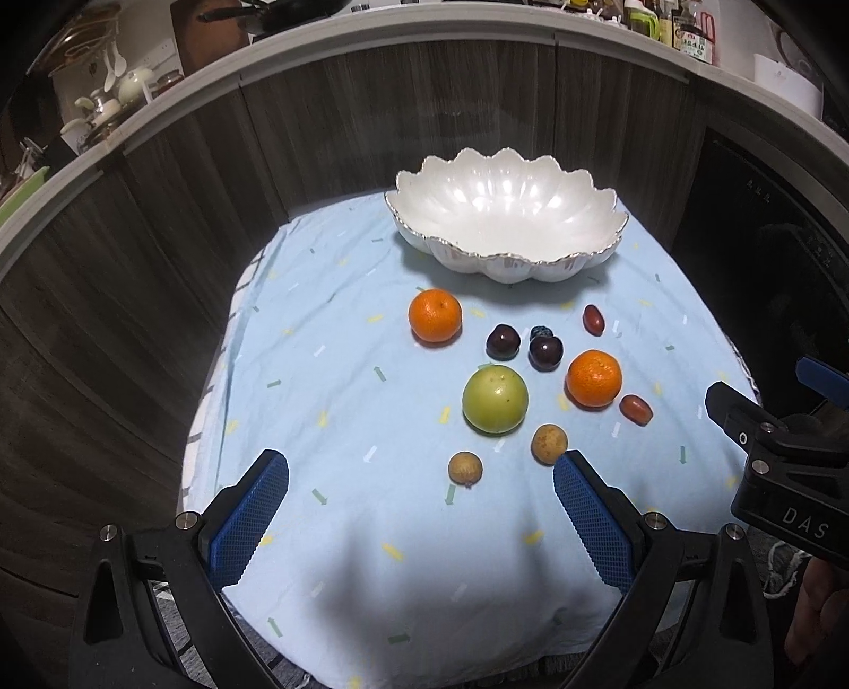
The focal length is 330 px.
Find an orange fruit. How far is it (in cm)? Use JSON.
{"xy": [434, 314], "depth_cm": 27.0}
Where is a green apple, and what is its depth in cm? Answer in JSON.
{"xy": [496, 391], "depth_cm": 21.2}
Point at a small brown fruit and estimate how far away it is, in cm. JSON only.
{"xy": [549, 443], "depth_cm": 20.5}
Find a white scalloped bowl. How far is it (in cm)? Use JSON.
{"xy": [511, 219], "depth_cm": 39.9}
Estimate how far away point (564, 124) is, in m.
0.482
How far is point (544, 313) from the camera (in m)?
0.300
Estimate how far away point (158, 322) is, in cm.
61.9
